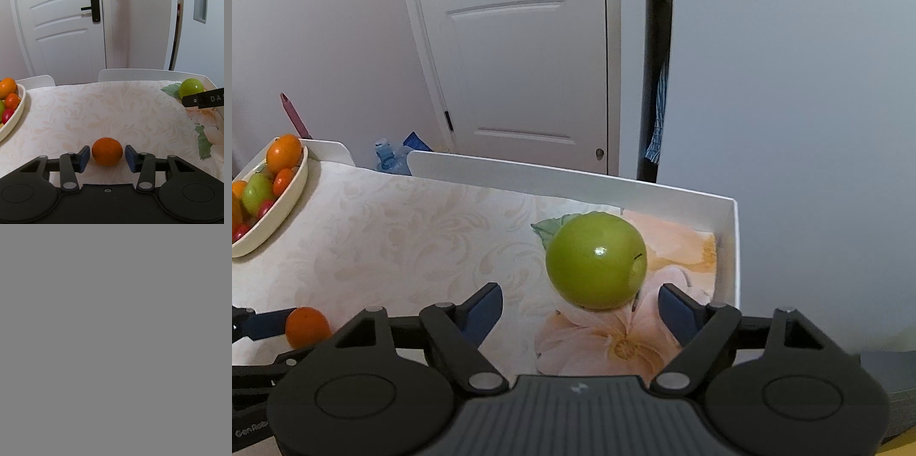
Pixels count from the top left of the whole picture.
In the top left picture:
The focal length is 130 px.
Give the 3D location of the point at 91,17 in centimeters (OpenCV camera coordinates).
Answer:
(-15.2, -75.2, 80.3)

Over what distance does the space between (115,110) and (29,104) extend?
18.8cm

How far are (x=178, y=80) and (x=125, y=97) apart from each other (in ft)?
0.459

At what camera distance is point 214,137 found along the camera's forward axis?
171mm

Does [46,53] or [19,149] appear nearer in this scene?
[19,149]

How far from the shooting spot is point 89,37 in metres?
0.929

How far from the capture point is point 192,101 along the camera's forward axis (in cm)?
16.1

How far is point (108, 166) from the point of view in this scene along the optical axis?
13.6 centimetres

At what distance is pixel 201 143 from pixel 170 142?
58mm

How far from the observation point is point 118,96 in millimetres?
248

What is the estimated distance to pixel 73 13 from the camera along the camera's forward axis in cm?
76.9

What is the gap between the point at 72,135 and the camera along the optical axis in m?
0.185

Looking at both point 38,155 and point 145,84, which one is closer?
point 38,155

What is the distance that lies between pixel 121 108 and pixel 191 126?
0.129m

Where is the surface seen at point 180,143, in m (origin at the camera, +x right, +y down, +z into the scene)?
(0.103, 0.046, 0.170)

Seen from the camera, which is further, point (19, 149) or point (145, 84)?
point (145, 84)

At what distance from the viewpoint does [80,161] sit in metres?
0.102
